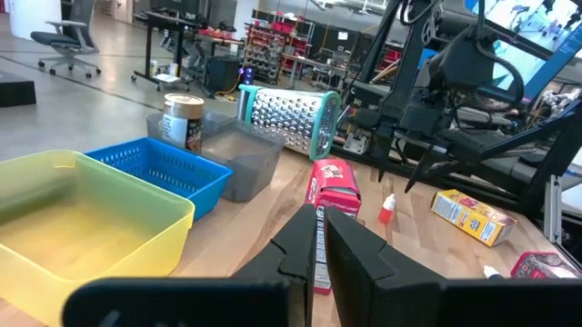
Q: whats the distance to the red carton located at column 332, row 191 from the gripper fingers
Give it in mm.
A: Around 170 millimetres to the red carton located at column 332, row 191.
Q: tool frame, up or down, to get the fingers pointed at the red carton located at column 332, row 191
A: In the gripper frame, the vertical direction toward the red carton located at column 332, row 191 is down.
